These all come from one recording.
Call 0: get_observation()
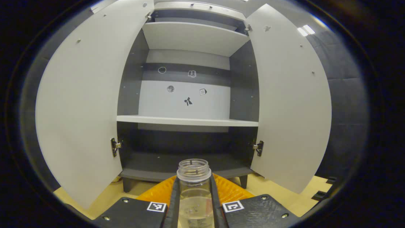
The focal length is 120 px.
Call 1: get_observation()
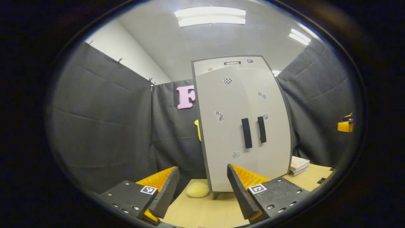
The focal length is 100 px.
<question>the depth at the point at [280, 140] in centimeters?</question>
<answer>~45.5 centimeters.</answer>
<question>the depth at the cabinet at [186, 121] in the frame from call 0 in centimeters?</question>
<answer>~33.5 centimeters.</answer>
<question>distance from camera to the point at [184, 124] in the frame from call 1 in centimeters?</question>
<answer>~108.6 centimeters.</answer>
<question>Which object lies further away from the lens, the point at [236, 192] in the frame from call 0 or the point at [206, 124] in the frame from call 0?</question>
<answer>The point at [206, 124] in the frame from call 0.</answer>
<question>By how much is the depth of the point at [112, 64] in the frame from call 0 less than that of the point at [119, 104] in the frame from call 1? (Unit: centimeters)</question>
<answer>49.2 centimeters.</answer>
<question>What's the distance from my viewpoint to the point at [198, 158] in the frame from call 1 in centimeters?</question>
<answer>~96.9 centimeters.</answer>
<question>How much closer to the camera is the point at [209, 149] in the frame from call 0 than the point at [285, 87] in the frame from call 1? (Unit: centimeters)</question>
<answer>46.5 centimeters.</answer>
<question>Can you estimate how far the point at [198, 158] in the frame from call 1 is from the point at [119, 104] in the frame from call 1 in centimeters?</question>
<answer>~99.9 centimeters.</answer>
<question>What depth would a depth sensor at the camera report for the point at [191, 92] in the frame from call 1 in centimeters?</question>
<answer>~122.6 centimeters.</answer>
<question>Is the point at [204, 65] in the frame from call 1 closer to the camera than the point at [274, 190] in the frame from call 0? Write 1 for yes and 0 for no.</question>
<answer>0</answer>
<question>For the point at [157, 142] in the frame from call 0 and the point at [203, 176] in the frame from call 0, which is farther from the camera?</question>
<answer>The point at [157, 142] in the frame from call 0.</answer>
